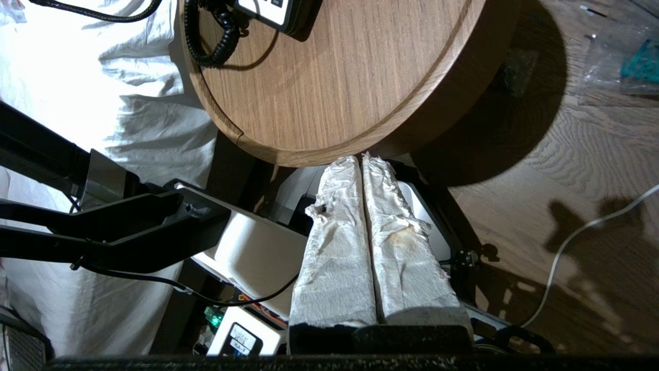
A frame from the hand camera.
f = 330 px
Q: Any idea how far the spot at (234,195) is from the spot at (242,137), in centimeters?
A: about 70.2 cm
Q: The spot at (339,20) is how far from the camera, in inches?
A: about 12.7 in
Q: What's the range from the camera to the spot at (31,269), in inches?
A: about 36.4 in
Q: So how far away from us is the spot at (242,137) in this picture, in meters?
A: about 0.412 m
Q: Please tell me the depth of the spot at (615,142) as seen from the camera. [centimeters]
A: about 66.6 cm
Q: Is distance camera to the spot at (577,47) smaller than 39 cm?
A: no
